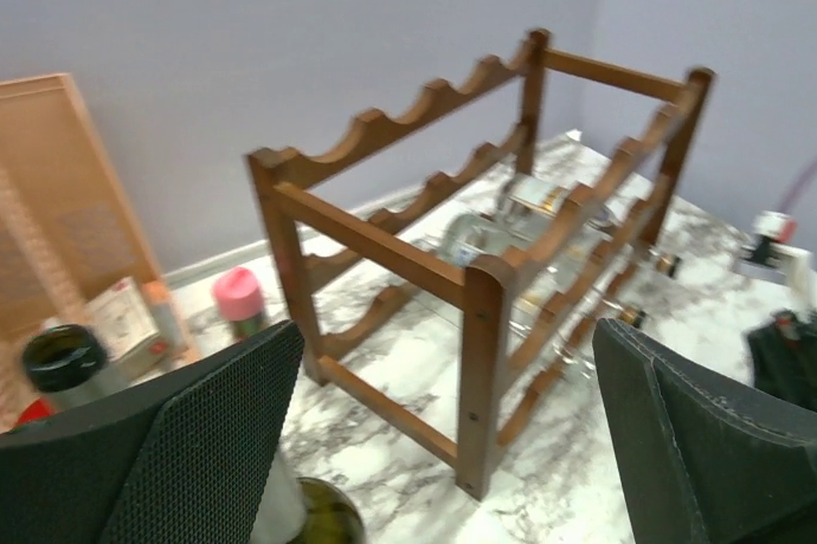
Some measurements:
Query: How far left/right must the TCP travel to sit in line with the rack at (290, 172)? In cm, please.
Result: 13.1 centimeters left.
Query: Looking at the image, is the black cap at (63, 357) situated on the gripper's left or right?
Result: Left.
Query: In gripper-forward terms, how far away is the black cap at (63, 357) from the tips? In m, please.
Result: 0.024 meters.
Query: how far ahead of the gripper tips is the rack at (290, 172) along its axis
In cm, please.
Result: 23.1 centimeters.
